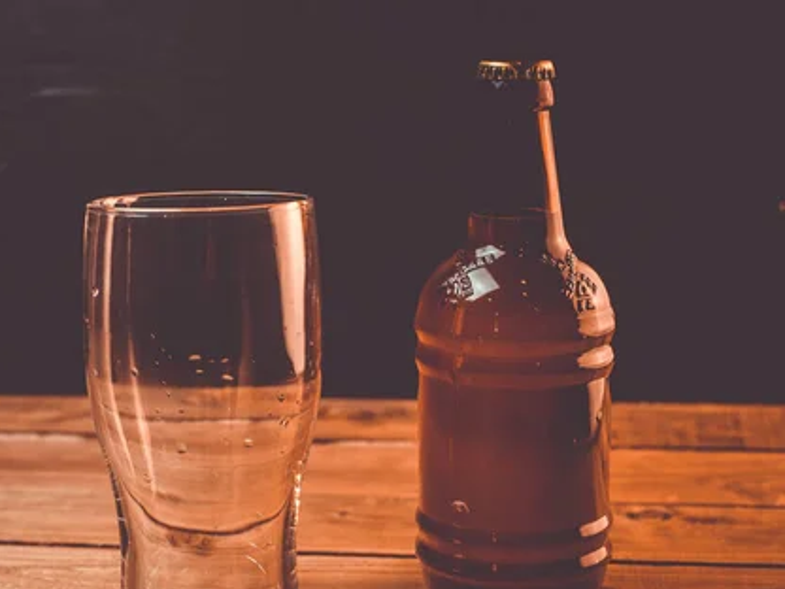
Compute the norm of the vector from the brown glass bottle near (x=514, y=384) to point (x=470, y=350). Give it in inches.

From the brown glass bottle near (x=514, y=384) to point (x=470, y=350) it is 0.9 in.

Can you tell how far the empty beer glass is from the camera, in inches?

The distance from the camera to the empty beer glass is 30.2 in.

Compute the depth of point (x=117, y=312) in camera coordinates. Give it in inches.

The depth at point (x=117, y=312) is 30.2 in.

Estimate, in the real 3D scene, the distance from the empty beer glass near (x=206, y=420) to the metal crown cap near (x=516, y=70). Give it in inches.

The actual distance between the empty beer glass near (x=206, y=420) and the metal crown cap near (x=516, y=70) is close to 7.3 in.

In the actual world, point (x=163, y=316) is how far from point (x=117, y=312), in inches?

In the real scene, point (x=163, y=316) and point (x=117, y=312) are separated by 0.7 in, point to point.

